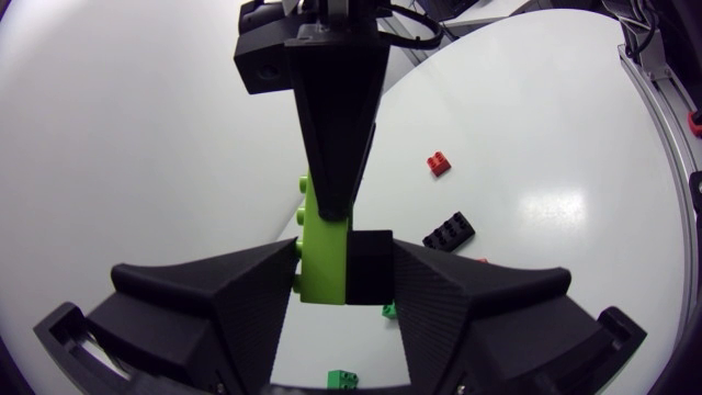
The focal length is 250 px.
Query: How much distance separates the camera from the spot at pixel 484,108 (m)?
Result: 0.409 m
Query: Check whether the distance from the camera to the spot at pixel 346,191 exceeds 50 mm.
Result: yes
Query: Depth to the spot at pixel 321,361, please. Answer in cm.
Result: 29.0 cm
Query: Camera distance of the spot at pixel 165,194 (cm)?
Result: 57.8 cm
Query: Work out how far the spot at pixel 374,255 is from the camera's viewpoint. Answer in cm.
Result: 9.8 cm
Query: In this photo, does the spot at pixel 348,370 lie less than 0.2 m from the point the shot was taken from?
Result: no
